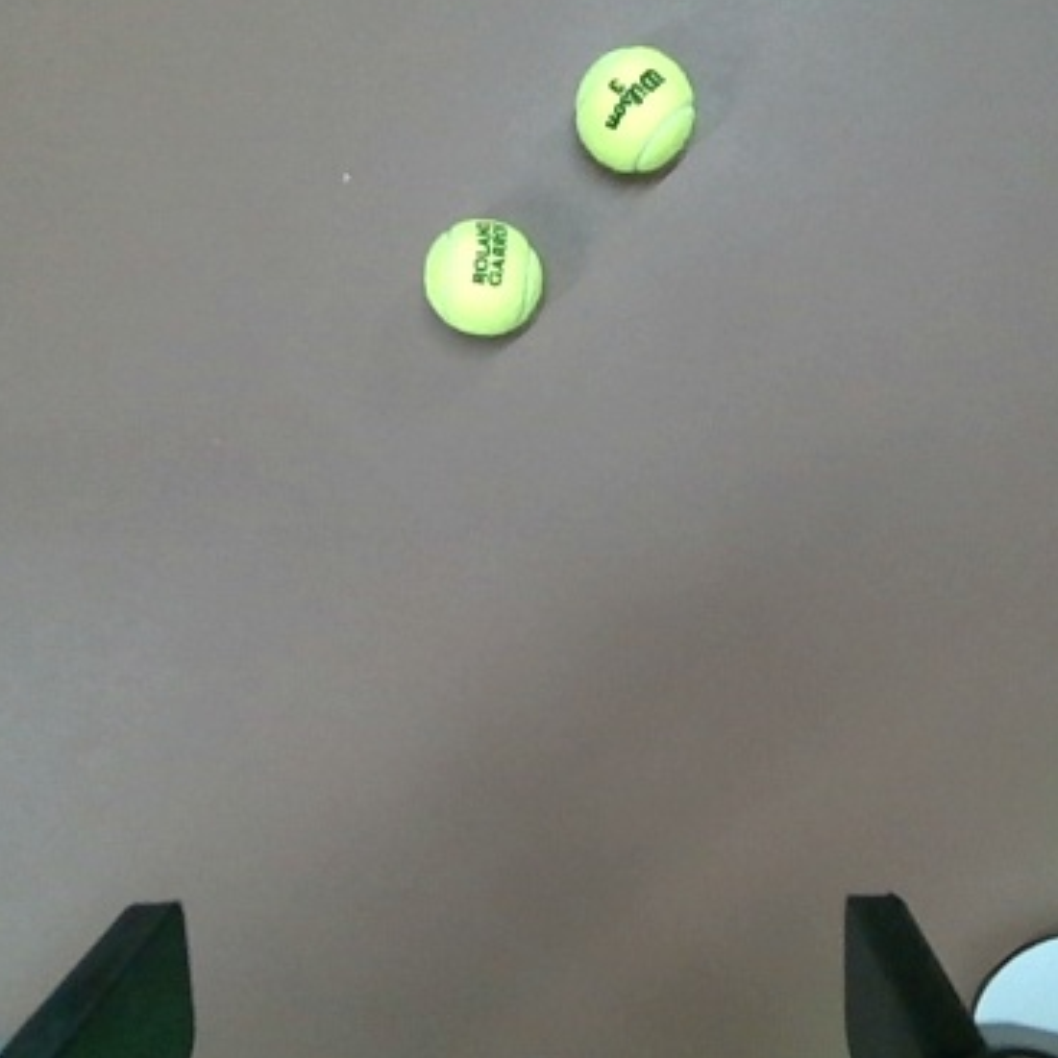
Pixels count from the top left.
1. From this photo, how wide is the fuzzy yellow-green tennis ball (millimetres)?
approximately 68 mm
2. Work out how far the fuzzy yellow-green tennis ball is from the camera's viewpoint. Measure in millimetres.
approximately 629 mm
